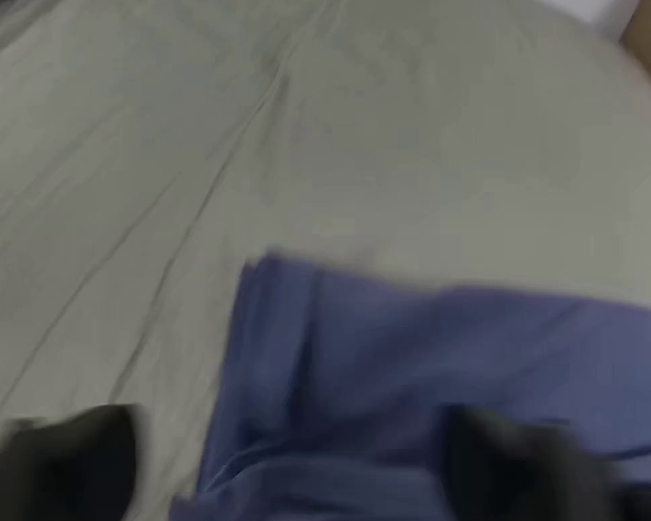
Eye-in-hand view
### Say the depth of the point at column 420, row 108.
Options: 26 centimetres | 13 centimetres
26 centimetres

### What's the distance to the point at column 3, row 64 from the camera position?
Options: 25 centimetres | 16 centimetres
25 centimetres

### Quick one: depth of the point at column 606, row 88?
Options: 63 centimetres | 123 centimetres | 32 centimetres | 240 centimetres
32 centimetres

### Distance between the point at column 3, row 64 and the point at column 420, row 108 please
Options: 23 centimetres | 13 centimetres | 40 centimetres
40 centimetres

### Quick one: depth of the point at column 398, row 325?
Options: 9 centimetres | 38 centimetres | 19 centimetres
19 centimetres

